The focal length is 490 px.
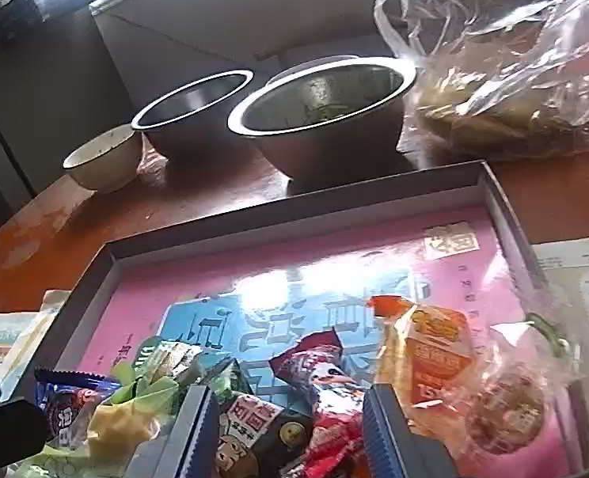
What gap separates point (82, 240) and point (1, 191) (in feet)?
1.881

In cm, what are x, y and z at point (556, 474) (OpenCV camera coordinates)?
(9.9, 8.7, 14.8)

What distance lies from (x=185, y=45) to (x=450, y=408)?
4.569 ft

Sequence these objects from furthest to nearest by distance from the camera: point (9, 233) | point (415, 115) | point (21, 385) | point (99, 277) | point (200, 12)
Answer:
1. point (200, 12)
2. point (9, 233)
3. point (415, 115)
4. point (99, 277)
5. point (21, 385)

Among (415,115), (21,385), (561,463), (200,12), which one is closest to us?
(561,463)

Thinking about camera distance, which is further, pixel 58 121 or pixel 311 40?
pixel 311 40

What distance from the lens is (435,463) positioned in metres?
0.085

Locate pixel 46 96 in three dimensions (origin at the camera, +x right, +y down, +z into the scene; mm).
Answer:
(-619, -367, 1071)

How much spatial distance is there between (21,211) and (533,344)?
751 mm

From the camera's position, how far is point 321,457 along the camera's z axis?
5.89 inches

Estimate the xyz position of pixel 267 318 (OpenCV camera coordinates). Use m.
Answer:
(-0.016, 0.048, 0.292)

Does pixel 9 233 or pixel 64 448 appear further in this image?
pixel 9 233

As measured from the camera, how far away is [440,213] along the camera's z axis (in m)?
0.323

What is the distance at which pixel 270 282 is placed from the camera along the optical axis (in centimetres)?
32.1

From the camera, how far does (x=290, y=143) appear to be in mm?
381

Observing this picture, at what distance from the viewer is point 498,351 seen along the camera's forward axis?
0.527ft

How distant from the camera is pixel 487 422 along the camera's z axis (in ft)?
0.499

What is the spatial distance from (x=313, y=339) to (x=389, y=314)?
0.045 m

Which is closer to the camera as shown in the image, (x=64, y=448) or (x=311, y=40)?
(x=64, y=448)

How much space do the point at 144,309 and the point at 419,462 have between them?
288mm

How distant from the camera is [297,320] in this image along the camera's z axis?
283 millimetres

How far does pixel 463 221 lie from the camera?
1.015 ft

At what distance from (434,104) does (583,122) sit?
0.431ft
